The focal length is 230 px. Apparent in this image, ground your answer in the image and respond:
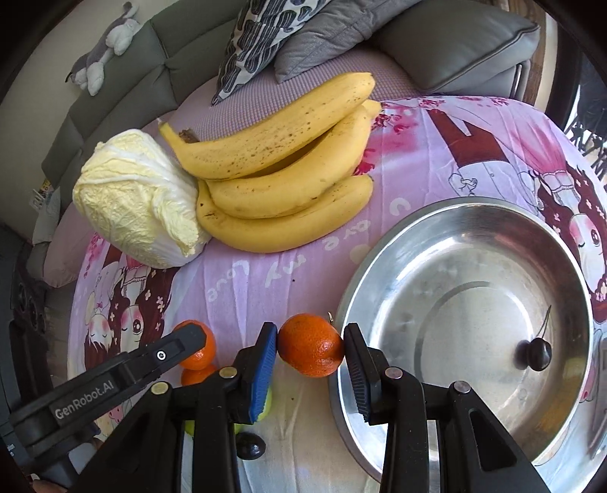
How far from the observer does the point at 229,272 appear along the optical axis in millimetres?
222

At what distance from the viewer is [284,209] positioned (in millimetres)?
179

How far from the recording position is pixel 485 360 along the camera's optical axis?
130 millimetres

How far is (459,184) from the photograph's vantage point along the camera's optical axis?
0.598 ft

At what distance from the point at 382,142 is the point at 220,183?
0.182m

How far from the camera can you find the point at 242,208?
0.178 meters

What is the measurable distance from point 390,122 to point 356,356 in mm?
278

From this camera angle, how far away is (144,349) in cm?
9.4

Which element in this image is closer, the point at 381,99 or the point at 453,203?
the point at 453,203

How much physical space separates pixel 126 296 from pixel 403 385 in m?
0.365

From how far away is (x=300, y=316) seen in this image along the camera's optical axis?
117 millimetres

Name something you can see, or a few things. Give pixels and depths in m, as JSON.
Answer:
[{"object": "steel bowl", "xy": [383, 250], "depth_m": 0.154}, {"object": "pink printed cloth", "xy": [266, 277], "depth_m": 0.211}, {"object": "napa cabbage", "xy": [137, 197], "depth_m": 0.134}]

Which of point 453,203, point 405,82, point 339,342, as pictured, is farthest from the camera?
point 405,82

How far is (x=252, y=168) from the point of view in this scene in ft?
0.544

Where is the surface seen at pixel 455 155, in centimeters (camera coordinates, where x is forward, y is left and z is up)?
(19.3, -16.0, 12.1)

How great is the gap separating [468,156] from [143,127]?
120.2 centimetres

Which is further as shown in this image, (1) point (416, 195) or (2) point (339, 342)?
(1) point (416, 195)

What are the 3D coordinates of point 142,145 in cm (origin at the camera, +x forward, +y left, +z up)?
(12.8, 12.8, 9.5)
